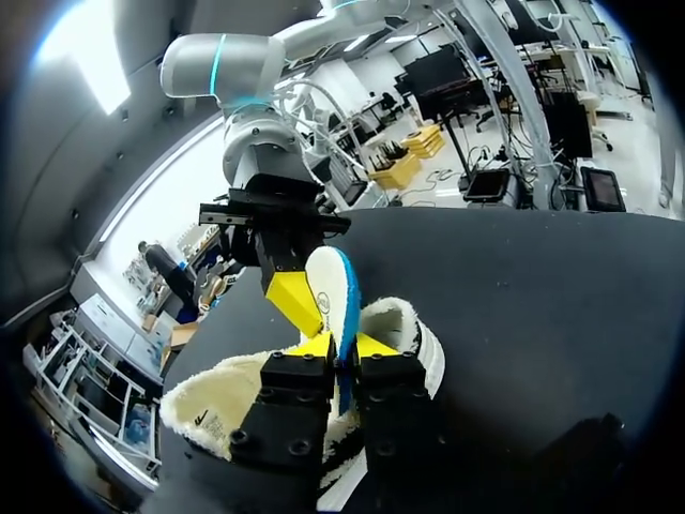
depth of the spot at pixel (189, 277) It's 137.7 in away.
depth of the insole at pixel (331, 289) It's 4.4 in away.
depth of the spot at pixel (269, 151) It's 7.8 in away.
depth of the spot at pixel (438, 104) It's 47.2 in away.
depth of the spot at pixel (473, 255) It's 7.6 in away.
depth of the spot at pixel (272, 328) It's 12.1 in away.
